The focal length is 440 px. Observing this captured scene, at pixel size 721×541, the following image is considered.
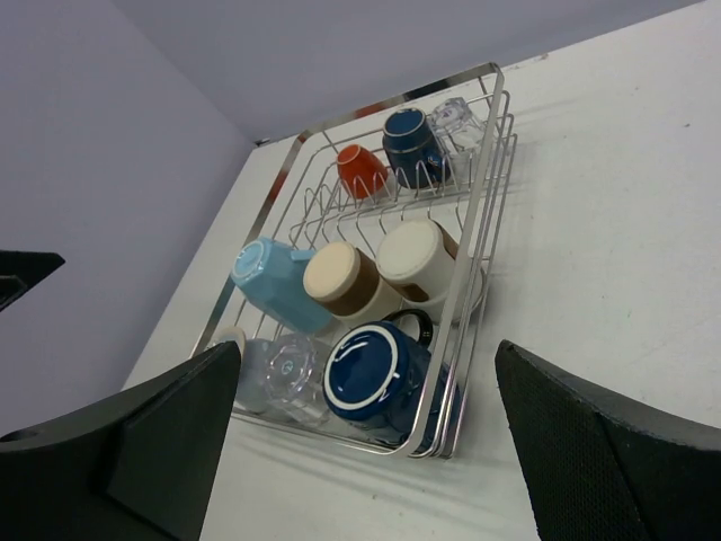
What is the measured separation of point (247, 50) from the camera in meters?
0.807

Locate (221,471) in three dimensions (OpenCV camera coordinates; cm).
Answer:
(-3.8, 5.0, 11.3)

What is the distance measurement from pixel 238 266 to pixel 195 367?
0.384 metres

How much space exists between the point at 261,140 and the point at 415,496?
87.2 cm

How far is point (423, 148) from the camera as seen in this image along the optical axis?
502 mm

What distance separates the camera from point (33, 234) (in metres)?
0.715

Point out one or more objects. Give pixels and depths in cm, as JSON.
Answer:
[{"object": "dark blue mug", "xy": [374, 375], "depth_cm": 33.0}]

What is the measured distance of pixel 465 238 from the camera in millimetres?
358

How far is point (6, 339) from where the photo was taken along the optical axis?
2.261 feet

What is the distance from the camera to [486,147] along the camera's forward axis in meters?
0.401

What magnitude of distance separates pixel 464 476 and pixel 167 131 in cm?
84.8

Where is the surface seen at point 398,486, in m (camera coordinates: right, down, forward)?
(0.026, 0.186, 0.394)

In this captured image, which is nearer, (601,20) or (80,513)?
(80,513)

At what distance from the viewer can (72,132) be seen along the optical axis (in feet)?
2.489

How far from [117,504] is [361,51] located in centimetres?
78.1

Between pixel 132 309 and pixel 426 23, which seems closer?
pixel 426 23

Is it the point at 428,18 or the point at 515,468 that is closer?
the point at 515,468

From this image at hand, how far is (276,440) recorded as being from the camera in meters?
0.507
